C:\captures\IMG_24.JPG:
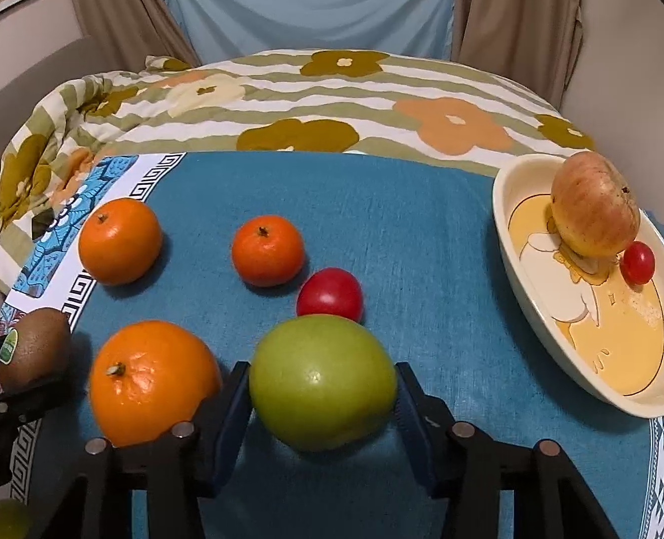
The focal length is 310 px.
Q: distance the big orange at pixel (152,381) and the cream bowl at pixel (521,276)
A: Roughly 0.156 m.
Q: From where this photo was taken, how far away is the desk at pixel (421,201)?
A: That's 0.202 m.
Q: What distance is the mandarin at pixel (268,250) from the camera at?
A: It's 0.145 m away.
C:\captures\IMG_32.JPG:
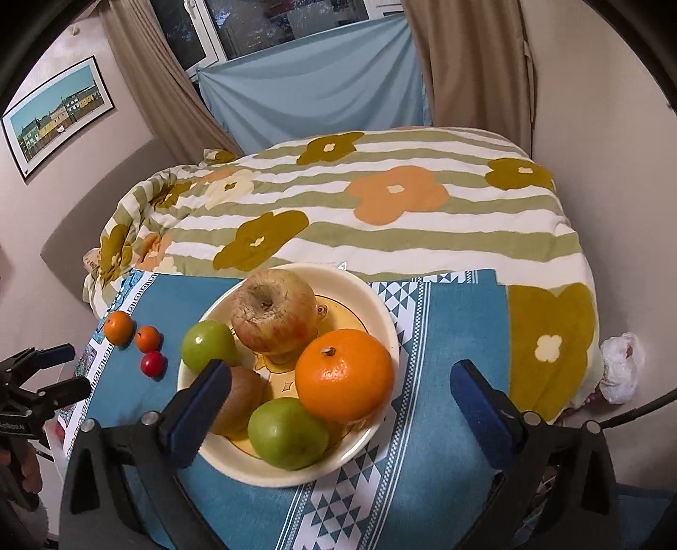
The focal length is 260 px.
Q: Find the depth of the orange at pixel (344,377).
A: Maybe 0.131 m.
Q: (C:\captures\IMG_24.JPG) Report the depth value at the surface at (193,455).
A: Its depth is about 0.064 m.
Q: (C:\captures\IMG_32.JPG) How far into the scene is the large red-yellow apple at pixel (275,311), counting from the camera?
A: Around 0.186 m.
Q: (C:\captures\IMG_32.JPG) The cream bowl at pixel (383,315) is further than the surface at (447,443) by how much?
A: Depth difference is 0.047 m.
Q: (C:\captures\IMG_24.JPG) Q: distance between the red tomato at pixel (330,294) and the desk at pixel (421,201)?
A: That's roughly 0.110 m.
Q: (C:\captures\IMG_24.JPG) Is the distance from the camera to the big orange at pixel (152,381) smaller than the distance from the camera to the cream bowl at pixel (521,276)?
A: yep
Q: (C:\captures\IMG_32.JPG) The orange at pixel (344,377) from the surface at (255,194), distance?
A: It's about 0.923 m.
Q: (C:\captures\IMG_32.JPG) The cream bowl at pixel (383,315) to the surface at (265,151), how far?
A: Close to 1.229 m.
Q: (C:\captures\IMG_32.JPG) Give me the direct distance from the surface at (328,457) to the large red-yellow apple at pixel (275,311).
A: Close to 0.110 m.
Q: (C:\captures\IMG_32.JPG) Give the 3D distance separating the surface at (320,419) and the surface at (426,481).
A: That's roughly 0.089 m.
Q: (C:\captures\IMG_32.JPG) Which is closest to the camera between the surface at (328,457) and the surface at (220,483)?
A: I'd say the surface at (328,457).
